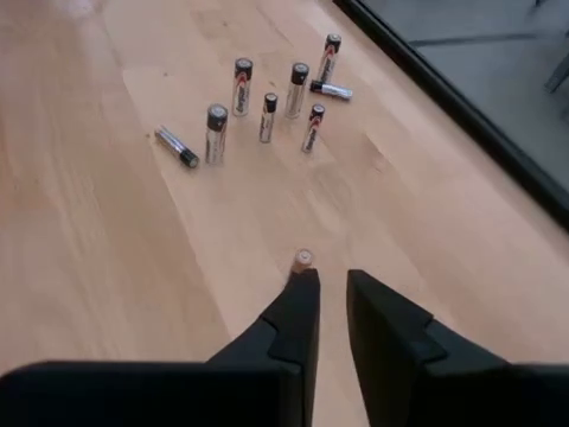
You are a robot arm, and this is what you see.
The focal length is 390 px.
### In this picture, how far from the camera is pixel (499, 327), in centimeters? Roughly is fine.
26 cm

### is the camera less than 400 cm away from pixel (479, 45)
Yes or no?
yes

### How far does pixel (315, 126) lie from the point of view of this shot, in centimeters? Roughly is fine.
31 cm

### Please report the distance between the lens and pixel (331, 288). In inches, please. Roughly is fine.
10 in

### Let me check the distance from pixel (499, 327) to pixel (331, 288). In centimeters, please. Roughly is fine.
12 cm

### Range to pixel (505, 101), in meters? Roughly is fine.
2.10 m

